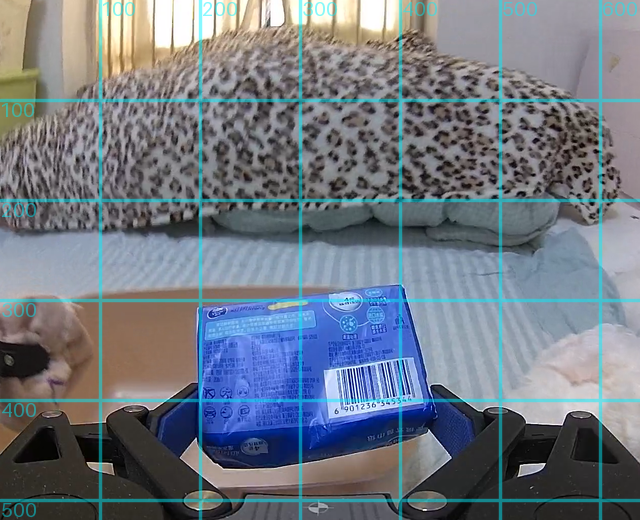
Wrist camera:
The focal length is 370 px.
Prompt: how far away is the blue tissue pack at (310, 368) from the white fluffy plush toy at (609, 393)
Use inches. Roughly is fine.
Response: 9

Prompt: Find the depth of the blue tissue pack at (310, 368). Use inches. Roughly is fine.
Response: 5

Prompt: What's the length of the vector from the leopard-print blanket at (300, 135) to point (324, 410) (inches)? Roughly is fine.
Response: 22

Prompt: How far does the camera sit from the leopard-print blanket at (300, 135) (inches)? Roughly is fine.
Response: 24

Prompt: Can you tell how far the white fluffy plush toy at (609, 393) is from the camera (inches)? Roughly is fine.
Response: 8

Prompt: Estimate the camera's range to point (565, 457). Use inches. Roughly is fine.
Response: 2

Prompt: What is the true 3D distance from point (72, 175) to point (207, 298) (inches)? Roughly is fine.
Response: 24

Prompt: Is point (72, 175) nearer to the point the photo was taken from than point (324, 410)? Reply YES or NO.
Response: NO

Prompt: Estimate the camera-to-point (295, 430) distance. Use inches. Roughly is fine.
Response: 4

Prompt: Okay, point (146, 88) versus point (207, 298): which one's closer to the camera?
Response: point (207, 298)

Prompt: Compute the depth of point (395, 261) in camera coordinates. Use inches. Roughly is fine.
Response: 24

